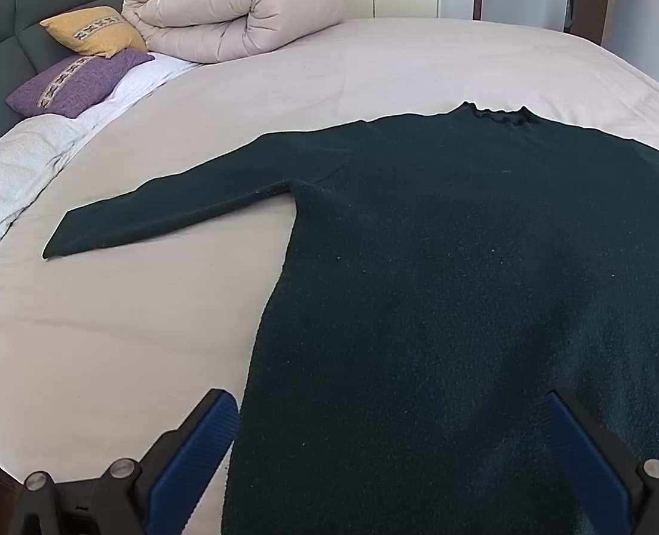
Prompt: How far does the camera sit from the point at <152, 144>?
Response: Roughly 579mm from the viewpoint.

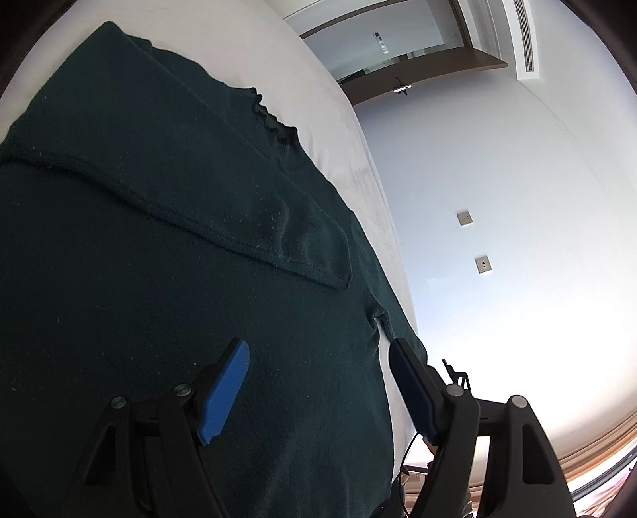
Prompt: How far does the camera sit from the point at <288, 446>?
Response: Roughly 147mm from the viewpoint.

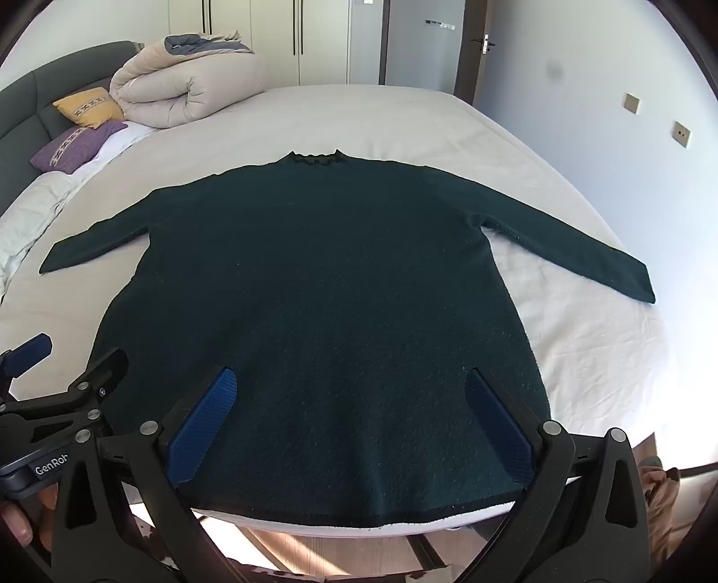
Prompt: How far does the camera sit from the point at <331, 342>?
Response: Roughly 299mm from the viewpoint.

